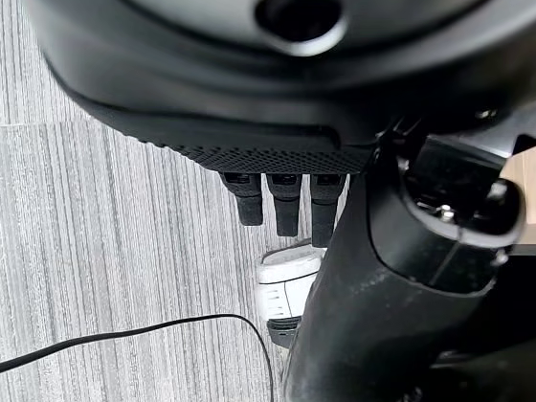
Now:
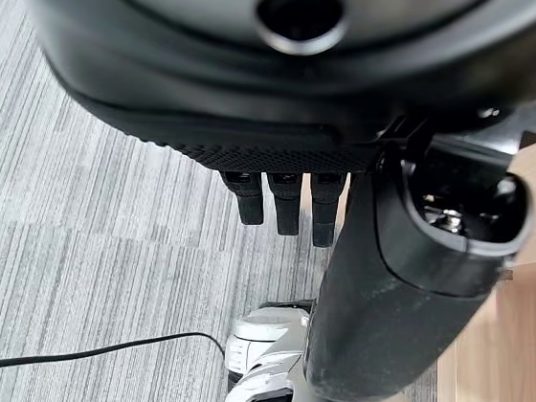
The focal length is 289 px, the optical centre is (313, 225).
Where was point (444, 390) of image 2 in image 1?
hidden
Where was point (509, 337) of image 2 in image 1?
out of view
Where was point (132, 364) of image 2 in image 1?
[213, 245]
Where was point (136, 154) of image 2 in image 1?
hidden
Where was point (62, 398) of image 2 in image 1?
[157, 287]
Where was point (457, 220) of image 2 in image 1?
on the gripper
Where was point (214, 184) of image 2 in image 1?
hidden
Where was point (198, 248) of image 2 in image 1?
hidden
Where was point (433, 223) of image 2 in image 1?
on the gripper
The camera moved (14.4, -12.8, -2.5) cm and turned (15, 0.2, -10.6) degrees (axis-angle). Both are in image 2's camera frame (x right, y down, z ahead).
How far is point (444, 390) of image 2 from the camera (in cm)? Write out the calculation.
Match in image 1: hidden, so can't triangulate
Depth ~ 65.3 cm
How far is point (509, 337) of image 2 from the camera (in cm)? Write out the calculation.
Match in image 1: out of view, so can't triangulate
Depth ~ 67.5 cm
